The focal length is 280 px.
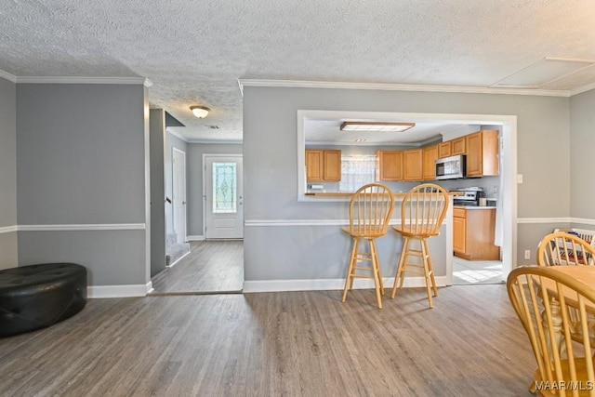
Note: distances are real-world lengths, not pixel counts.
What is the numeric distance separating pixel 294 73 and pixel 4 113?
9.73 ft

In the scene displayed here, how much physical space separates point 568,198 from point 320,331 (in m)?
3.54

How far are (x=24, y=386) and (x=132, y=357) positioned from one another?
554mm

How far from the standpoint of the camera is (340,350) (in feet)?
6.62

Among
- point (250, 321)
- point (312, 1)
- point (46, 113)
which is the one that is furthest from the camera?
point (46, 113)

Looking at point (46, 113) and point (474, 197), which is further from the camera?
point (474, 197)

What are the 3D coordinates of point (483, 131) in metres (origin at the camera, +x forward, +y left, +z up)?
(4.48, -2.96, 1.06)

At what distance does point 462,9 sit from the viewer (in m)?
1.91

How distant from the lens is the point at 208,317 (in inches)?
101

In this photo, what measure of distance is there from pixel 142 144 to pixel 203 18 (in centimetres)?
166

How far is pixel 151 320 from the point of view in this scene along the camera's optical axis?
2.53 m

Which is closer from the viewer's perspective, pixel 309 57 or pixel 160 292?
pixel 309 57

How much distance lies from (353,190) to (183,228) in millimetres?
4069

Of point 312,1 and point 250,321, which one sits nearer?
point 312,1

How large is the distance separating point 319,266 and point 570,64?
3.19 meters

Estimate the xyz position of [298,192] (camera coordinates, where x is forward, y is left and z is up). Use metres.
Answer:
(3.21, -0.02, 0.06)

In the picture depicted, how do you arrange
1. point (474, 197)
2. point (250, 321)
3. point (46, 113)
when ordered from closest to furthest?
point (250, 321) < point (46, 113) < point (474, 197)

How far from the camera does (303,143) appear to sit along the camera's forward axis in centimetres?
318

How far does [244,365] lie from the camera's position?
186cm

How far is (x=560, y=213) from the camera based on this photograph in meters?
3.48

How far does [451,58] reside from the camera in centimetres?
261

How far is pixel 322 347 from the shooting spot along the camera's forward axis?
206cm

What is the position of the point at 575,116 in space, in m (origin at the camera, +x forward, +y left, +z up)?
(3.40, -3.35, 0.98)
